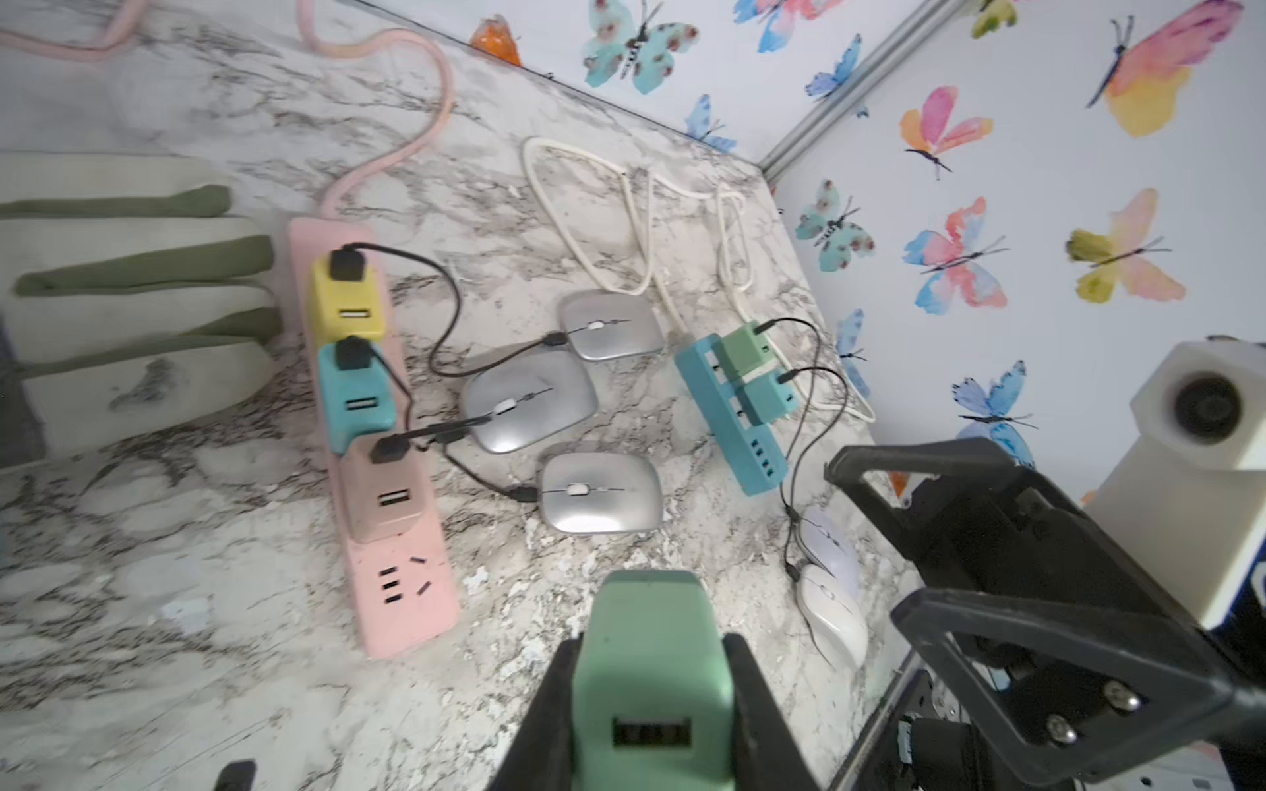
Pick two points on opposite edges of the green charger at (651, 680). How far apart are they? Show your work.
Physical size ≈ 2.5 cm
Edges: (572, 680), (732, 680)
Apparent size = 732 - 572 = 160 px
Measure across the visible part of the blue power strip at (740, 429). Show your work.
Physical size ≈ 15.6 cm
Edges: (694, 344), (772, 488)
Apparent size = sqrt((772 - 694)^2 + (488 - 344)^2) = 164 px
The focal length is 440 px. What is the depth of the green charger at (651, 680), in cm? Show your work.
Depth = focal length * physical size / apparent size = 440 * 2.5 / 160 = 6.9 cm
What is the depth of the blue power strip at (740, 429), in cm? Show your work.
Depth = focal length * physical size / apparent size = 440 * 15.6 / 164 = 41.9 cm
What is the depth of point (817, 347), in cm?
68.1
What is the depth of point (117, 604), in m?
0.184
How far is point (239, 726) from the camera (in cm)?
19.4
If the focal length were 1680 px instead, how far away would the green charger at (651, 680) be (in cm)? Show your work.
Depth = focal length * physical size / apparent size = 1680 * 2.5 / 160 = 26.2 cm
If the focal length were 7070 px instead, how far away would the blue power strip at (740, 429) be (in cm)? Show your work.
Depth = focal length * physical size / apparent size = 7070 * 15.6 / 164 = 672.5 cm
